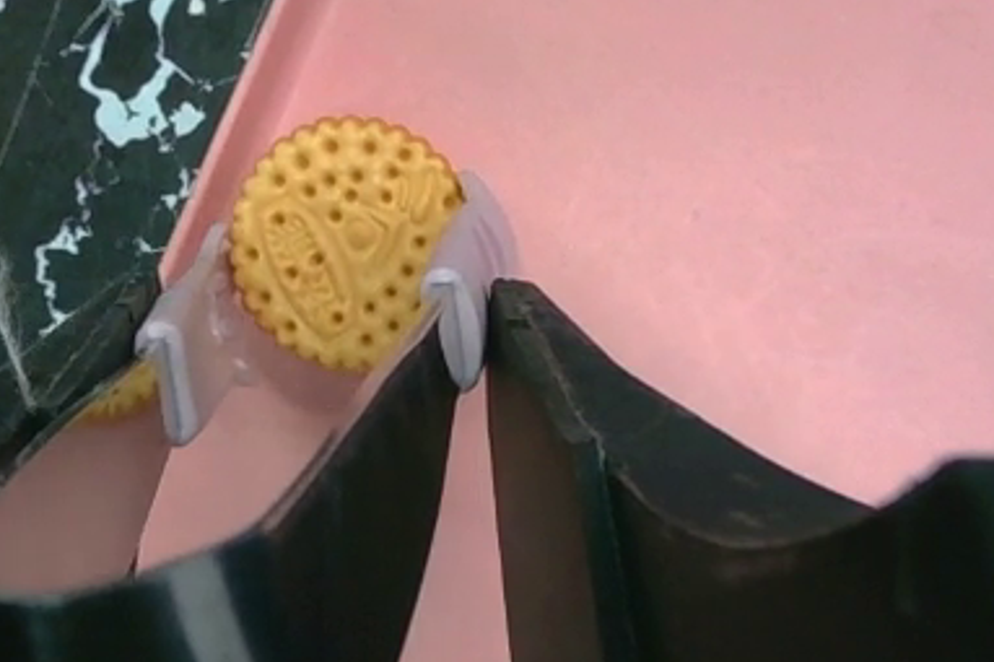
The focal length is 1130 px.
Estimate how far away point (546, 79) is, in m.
0.24
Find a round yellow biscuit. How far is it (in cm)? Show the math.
Location: (351, 196)
Opposite edges: (292, 351), (380, 120)
Size in the image = sqrt((380 - 292)^2 + (351 - 120)^2) = 247 px
True size ≈ 3.8 cm
Distance = focal length * true size / size in the image = 1130 * 3.8 / 247 = 17.4 cm
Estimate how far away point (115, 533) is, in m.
0.12
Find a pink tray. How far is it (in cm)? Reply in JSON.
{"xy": [971, 170], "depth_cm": 22.9}
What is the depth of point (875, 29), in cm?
23.4
